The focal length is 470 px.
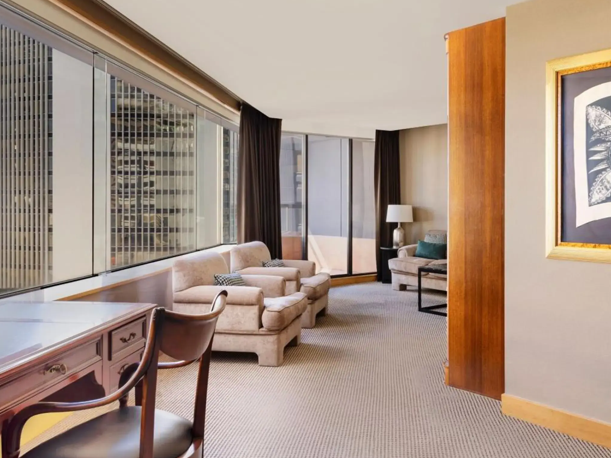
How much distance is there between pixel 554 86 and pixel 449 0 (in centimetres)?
80

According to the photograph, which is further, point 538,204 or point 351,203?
point 351,203

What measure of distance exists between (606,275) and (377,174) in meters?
5.45

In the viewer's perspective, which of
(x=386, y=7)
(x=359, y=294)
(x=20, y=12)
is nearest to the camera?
(x=20, y=12)

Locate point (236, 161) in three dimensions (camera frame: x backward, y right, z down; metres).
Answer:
(-6.13, -0.90, -0.88)

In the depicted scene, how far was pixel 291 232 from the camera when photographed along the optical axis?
24.0ft

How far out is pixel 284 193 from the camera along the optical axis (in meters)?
7.19

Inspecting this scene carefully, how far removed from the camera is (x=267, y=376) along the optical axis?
3553 mm

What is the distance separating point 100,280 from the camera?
3.29 metres

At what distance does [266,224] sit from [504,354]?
3.86m

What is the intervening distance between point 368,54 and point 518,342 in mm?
2437

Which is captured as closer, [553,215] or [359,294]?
[553,215]

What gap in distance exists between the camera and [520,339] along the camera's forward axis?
2.83 meters

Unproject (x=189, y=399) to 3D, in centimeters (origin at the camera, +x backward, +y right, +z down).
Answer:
(-307, -74, 109)

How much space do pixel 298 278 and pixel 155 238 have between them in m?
1.56

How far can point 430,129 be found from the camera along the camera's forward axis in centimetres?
768

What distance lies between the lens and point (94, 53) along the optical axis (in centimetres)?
313

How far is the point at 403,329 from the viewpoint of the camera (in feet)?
15.8

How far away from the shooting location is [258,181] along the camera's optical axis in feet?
20.3

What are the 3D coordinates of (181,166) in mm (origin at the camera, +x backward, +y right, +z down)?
(-4788, -1257, -636)

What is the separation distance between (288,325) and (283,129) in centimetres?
373

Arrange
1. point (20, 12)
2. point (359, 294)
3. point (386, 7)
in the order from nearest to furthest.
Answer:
point (20, 12) → point (386, 7) → point (359, 294)

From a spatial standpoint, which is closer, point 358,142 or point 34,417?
point 34,417
